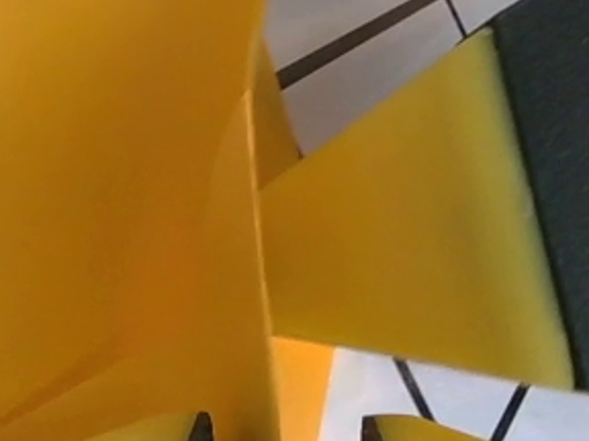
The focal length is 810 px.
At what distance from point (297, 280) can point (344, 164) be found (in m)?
0.015

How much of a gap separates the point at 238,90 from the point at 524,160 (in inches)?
3.32

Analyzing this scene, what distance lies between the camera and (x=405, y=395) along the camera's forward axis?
0.578 ft

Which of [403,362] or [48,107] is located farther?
[403,362]

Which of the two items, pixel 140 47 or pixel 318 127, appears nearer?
pixel 140 47

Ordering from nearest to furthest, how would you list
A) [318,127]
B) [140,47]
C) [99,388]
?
[99,388] → [140,47] → [318,127]

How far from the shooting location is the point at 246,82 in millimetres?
157

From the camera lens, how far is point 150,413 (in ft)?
0.382

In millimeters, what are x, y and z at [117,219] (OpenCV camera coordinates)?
(-28, 0, 130)

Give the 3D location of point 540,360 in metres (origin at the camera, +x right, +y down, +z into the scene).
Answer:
(0.023, 0.013, 0.078)

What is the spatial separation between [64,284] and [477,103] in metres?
0.069

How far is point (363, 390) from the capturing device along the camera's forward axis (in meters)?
0.166

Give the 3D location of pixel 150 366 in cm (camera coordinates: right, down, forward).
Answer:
(-2.2, 2.2, 12.3)

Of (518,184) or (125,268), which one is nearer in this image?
(518,184)

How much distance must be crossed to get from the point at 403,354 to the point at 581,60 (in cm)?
3.5

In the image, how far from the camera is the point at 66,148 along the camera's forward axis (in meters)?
0.125

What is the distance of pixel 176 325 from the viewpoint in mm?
129

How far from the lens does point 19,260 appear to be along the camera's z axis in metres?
0.115

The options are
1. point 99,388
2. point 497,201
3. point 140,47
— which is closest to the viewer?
point 497,201

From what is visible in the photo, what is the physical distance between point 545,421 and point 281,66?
0.120 meters

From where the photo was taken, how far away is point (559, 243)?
3.09 inches

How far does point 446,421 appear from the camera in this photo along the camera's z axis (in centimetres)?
18.5
